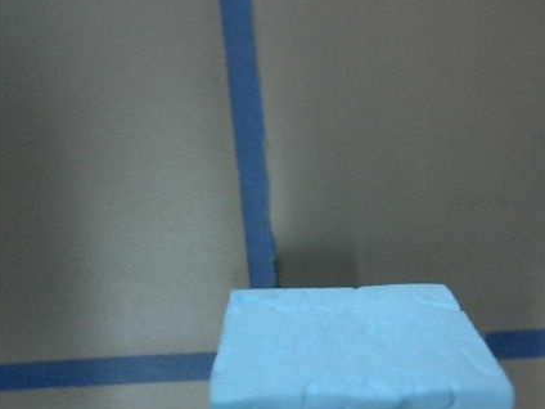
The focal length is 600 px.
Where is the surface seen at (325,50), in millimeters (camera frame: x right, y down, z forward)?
(16, -46, 183)

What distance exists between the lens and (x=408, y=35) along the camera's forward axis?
7.07 inches

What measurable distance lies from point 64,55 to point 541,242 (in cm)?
16.0

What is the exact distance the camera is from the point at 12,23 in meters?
0.19

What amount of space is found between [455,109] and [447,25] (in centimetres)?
2.5

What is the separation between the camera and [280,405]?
0.367 ft

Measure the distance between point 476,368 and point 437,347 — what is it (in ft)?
0.04

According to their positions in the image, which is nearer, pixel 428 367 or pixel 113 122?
pixel 428 367

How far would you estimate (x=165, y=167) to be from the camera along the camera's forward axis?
0.634ft

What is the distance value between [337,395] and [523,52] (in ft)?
0.40

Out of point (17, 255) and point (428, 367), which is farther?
point (17, 255)

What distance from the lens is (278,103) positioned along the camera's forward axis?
0.19 metres

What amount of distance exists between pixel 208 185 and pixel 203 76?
0.03 metres

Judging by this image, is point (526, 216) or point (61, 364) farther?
point (61, 364)

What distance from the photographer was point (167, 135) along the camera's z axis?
0.628 ft

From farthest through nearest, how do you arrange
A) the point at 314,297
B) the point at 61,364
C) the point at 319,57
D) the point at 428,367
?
the point at 61,364
the point at 319,57
the point at 314,297
the point at 428,367

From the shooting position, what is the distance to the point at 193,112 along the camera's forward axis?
0.19 metres

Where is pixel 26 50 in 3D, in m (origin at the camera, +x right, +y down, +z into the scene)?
(-0.076, -0.047, 0.191)

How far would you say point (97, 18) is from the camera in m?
0.19

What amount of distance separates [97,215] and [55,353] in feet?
0.17

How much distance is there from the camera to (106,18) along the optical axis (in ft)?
0.61

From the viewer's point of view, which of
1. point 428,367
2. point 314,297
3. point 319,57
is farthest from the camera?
point 319,57

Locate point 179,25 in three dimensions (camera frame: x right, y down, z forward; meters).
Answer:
(-0.028, -0.054, 0.186)
